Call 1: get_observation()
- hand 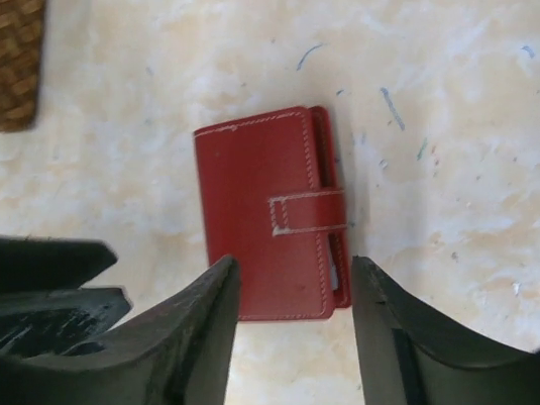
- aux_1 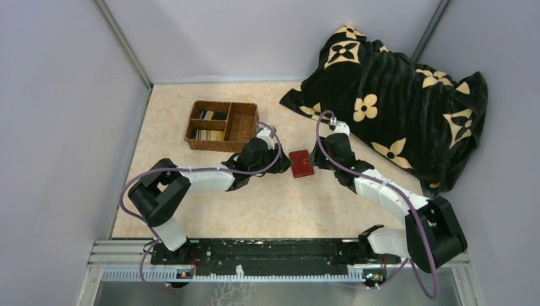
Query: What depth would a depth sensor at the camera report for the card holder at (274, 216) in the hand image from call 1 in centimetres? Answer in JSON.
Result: {"answer_cm": 21.6}
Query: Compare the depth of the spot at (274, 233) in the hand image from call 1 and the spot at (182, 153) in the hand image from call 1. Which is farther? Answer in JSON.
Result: {"answer": "spot at (182, 153) in the hand image from call 1"}
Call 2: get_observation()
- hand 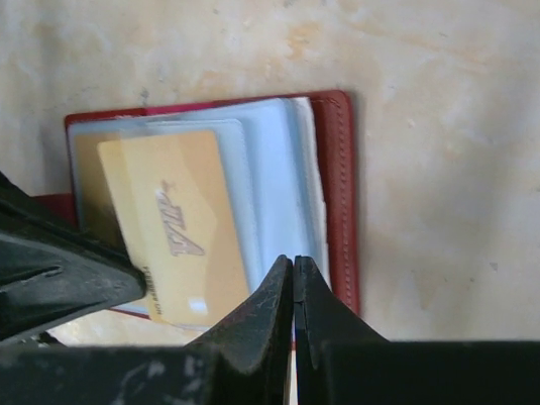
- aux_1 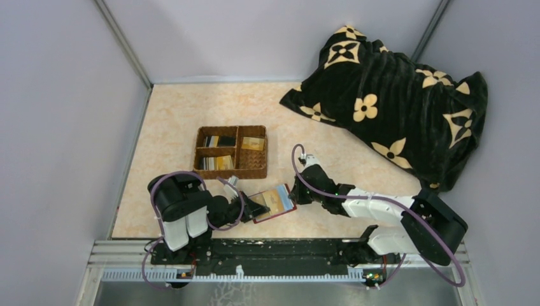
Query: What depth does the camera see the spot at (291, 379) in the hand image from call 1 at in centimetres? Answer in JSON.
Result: {"answer_cm": 23.8}
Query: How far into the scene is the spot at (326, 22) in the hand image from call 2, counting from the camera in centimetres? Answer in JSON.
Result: {"answer_cm": 15.5}
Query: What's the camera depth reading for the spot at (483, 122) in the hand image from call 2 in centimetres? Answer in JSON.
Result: {"answer_cm": 13.3}
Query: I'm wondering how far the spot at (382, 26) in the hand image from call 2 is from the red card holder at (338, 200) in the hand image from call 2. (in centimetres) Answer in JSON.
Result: {"answer_cm": 6.2}
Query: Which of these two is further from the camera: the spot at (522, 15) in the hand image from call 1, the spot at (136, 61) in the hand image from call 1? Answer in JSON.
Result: {"answer": "spot at (136, 61) in the hand image from call 1"}
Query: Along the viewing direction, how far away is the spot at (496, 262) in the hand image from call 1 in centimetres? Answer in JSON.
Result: {"answer_cm": 19.5}
